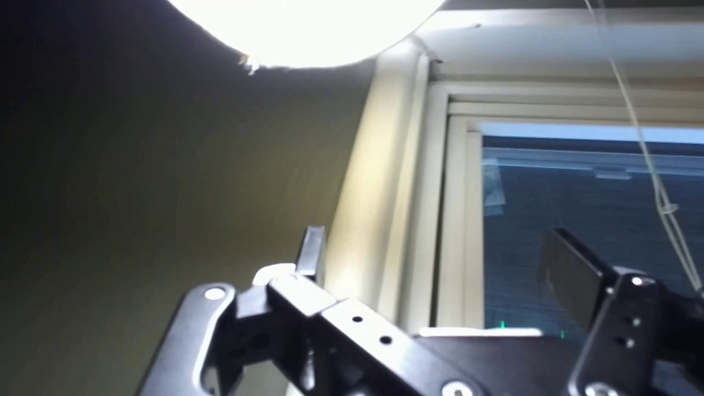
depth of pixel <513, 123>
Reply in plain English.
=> I'd estimate 40.4 centimetres.
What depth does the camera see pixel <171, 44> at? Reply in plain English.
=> That's 48.2 centimetres.
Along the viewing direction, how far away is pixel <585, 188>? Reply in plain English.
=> Approximately 39.3 centimetres.
